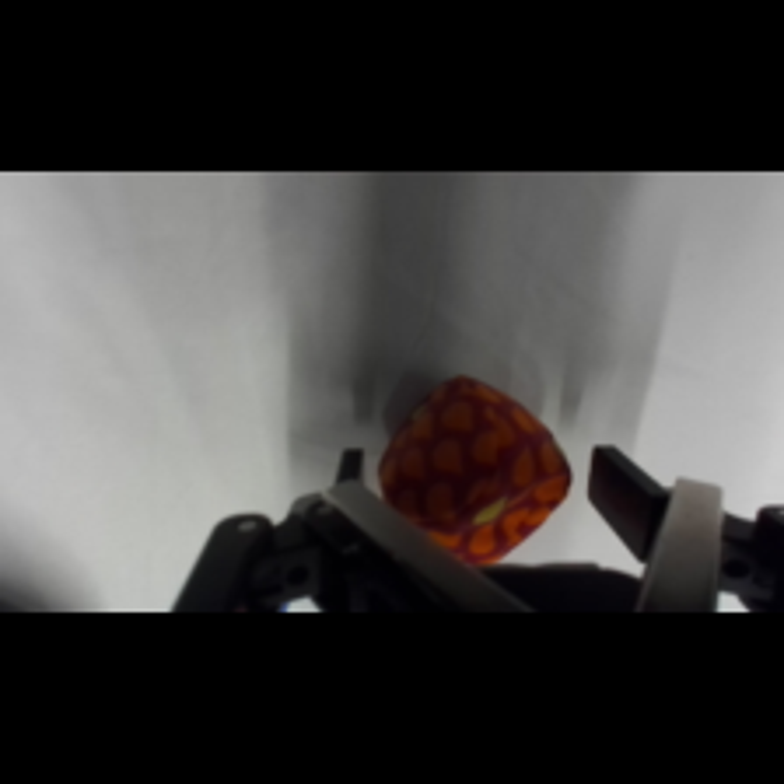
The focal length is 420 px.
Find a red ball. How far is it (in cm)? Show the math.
Pixel: (474, 470)
Endpoints: (411, 419), (542, 524)
Apparent span = sqrt((542 - 411)^2 + (524 - 419)^2) = 168 px
True span ≈ 5.8 cm
Depth = focal length * true span / apparent span = 420 * 5.8 / 168 = 14.5 cm
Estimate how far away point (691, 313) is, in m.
0.176
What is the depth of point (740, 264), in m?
0.172
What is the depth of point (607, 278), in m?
0.170
